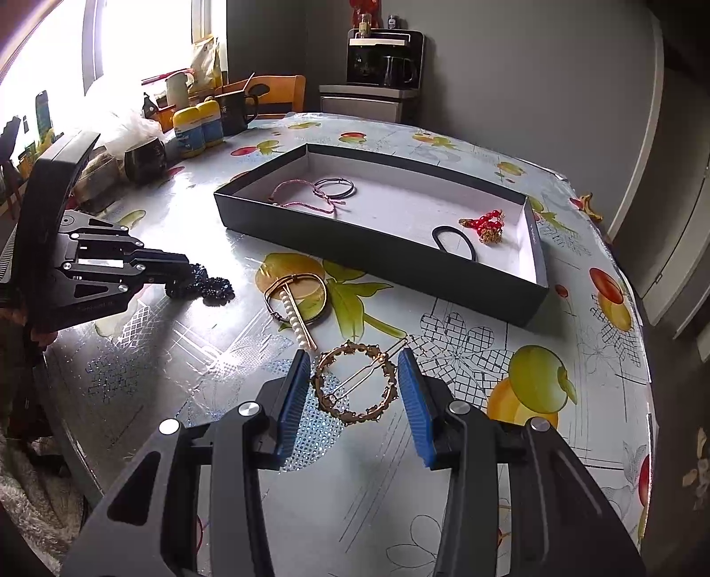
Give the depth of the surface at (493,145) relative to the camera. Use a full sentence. The camera is separated from the surface at (493,145) by 1.129 m.
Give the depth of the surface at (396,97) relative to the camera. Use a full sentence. The camera is separated from the surface at (396,97) by 0.928 m.
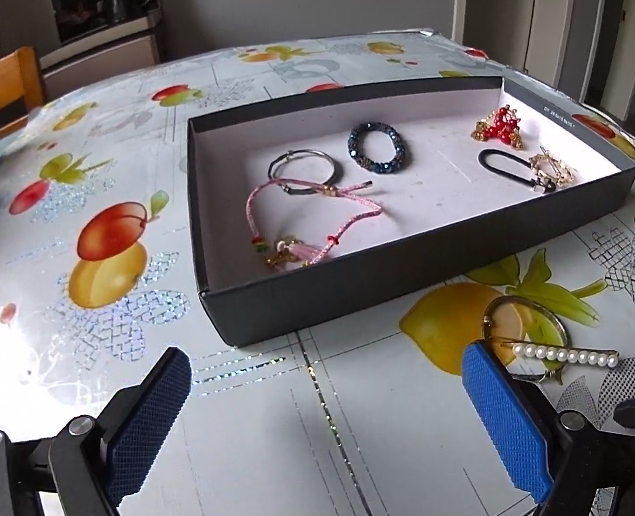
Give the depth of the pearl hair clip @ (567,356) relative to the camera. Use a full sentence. The camera is separated from the pearl hair clip @ (567,356) by 0.129 m.
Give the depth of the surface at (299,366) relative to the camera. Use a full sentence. The camera is separated from the surface at (299,366) by 0.147 m.
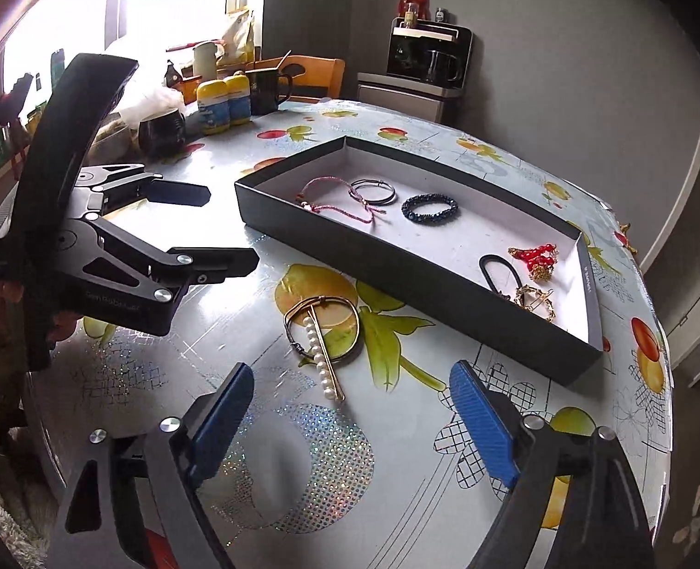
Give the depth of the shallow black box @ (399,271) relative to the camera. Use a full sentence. The camera is separated from the shallow black box @ (399,271) by 0.171 m.
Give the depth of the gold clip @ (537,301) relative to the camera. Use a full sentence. The camera is separated from the gold clip @ (537,301) by 0.193 m.
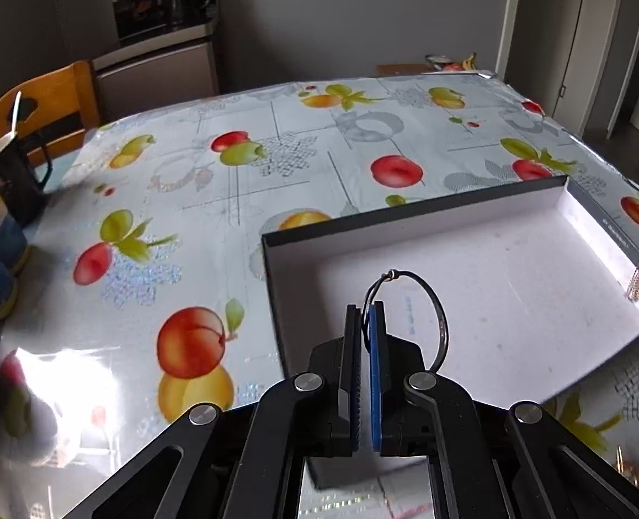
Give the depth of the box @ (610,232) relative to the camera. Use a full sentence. The camera is separated from the box @ (610,232) by 0.221 m.
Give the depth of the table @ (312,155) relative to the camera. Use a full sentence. The camera is separated from the table @ (312,155) by 0.371 m.
